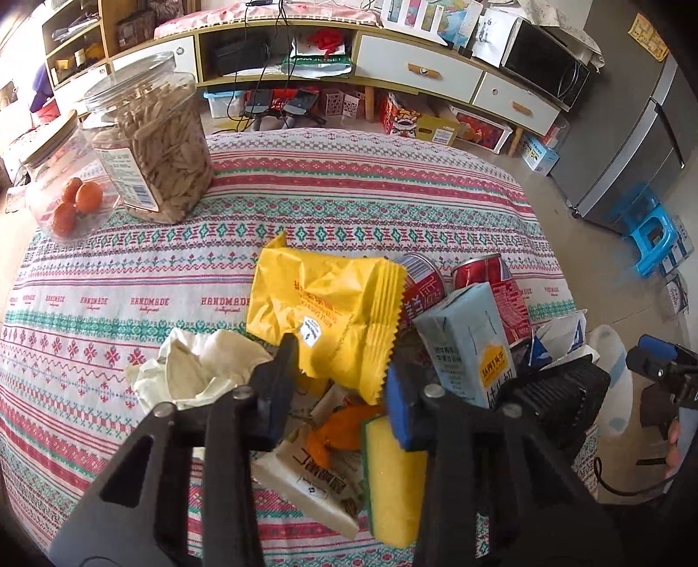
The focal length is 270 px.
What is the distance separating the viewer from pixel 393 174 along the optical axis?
0.970 feet

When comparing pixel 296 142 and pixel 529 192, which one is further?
pixel 529 192

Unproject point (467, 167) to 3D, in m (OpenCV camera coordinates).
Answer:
(0.185, -0.154, 0.331)

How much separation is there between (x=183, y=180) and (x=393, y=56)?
0.865 metres

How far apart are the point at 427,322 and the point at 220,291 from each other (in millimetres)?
151

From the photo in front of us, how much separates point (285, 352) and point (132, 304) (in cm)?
17.1

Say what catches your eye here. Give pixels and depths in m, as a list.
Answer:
- sponge (393, 476): 0.106 m
- counter (131, 279): 0.187 m
- yellow wrapper (323, 301): 0.123 m

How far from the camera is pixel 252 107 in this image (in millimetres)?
762

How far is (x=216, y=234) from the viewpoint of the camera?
0.216 meters

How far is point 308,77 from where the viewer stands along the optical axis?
0.714 meters

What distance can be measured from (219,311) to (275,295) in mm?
61

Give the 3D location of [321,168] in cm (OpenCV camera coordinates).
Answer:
(-1.8, -11.8, 28.1)

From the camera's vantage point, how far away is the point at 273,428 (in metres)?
0.067

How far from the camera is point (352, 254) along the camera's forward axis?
0.231 m

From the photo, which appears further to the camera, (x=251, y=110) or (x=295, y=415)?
(x=251, y=110)

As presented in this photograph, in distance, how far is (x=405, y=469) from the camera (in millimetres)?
105

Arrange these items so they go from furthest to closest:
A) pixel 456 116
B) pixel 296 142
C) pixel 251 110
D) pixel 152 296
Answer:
pixel 456 116, pixel 251 110, pixel 296 142, pixel 152 296

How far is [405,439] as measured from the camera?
66mm
